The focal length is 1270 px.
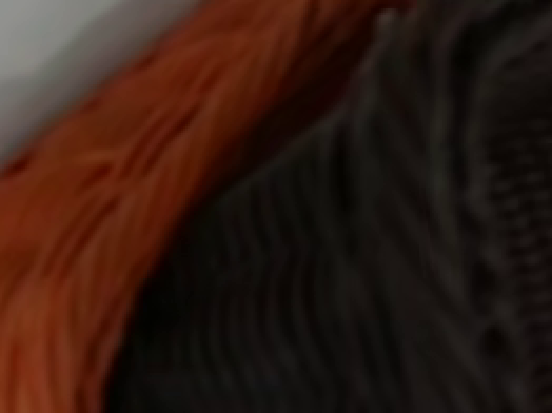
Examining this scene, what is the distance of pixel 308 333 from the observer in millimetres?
214

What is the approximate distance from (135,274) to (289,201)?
3.5cm

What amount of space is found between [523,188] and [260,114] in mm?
180

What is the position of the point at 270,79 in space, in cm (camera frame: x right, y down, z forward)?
(-0.1, -2.7, 26.5)

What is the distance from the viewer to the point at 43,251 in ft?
0.827

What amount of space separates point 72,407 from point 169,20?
153 millimetres

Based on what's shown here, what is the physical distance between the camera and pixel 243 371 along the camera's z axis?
224mm

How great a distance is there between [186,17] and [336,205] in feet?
0.493

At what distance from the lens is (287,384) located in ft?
0.717

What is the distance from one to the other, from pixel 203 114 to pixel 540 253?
202mm

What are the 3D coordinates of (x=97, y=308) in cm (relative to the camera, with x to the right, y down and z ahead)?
(-3.2, 1.8, 23.2)

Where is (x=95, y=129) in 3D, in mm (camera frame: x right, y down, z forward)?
(-41, -17, 288)

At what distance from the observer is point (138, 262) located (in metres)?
0.238

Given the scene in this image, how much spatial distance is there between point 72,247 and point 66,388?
29 millimetres

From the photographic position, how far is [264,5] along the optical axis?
29.7 centimetres

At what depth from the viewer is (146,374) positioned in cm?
24.2

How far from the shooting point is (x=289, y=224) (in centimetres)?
22.2

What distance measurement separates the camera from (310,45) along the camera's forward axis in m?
0.273
